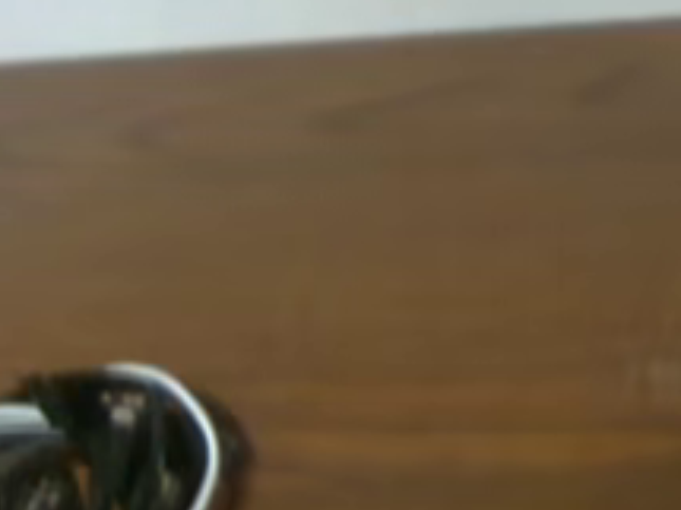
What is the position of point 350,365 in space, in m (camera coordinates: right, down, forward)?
(0.005, 0.040, 0.385)

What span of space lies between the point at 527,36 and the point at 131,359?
30.7 cm

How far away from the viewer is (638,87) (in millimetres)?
519

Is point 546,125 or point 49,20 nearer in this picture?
point 546,125

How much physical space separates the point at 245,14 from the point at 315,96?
3.72 inches

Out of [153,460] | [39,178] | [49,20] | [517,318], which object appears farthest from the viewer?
[49,20]

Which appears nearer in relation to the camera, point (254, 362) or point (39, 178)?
point (254, 362)

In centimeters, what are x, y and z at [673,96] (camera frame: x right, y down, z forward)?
(16.9, -8.1, 50.3)

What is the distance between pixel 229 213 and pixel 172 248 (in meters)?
0.032

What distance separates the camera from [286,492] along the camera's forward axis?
0.343 meters

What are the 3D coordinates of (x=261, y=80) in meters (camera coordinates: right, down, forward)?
(-0.042, -0.100, 0.603)

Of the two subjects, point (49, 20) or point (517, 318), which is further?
point (49, 20)

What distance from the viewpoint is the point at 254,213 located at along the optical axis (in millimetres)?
486

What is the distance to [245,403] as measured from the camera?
381 mm

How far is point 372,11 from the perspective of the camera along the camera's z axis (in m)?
0.616

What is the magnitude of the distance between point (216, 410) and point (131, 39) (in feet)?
1.128

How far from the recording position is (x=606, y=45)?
0.565 metres

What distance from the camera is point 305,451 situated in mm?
355

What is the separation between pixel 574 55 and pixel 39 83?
314mm

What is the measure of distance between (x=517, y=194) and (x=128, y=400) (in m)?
0.188

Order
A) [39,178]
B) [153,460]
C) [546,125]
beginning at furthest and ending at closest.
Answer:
[39,178] → [546,125] → [153,460]

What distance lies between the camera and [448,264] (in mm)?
424

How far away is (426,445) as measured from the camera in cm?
34.5
